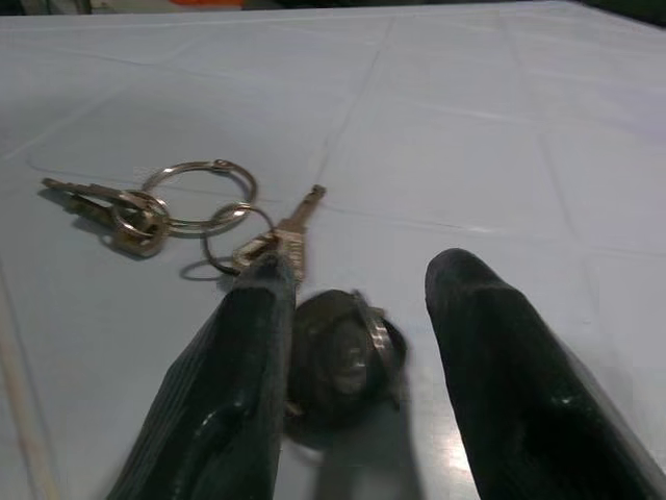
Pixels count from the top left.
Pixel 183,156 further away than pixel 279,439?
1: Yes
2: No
1
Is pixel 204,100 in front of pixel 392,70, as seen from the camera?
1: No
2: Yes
2
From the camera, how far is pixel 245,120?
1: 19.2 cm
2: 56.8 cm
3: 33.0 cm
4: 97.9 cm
1
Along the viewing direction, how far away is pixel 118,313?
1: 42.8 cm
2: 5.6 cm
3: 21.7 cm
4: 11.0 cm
4
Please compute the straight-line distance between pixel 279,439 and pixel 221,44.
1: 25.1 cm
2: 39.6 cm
1
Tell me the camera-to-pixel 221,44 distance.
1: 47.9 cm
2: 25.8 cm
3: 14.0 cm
2
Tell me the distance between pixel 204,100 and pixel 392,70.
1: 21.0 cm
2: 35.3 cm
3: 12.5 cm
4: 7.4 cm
3
